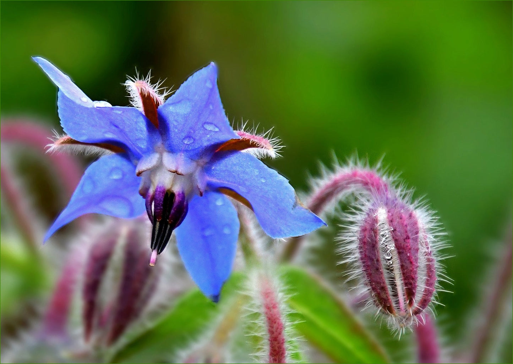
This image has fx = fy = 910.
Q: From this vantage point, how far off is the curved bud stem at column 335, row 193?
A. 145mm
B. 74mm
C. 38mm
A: B. 74mm
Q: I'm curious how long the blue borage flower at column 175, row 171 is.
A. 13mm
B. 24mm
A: B. 24mm
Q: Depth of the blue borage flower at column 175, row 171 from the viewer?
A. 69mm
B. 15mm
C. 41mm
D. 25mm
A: A. 69mm
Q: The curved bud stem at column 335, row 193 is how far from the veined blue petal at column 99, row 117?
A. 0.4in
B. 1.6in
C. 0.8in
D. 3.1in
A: C. 0.8in
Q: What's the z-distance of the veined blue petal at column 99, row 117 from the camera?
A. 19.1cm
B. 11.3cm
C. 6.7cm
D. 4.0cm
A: C. 6.7cm
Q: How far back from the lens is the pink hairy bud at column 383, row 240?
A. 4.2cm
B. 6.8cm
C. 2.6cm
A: B. 6.8cm
